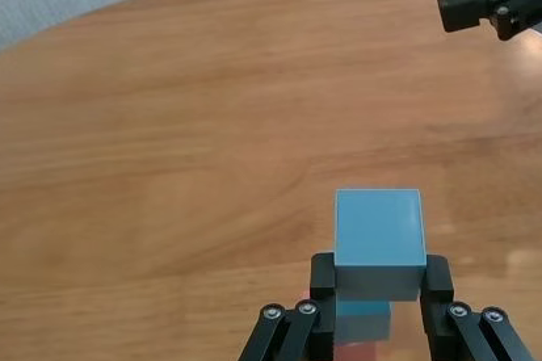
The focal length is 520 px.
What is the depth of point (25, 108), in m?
0.386
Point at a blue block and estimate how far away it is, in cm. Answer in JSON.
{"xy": [381, 242], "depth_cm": 17.1}
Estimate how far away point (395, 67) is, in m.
0.394
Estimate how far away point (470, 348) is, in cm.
13.1
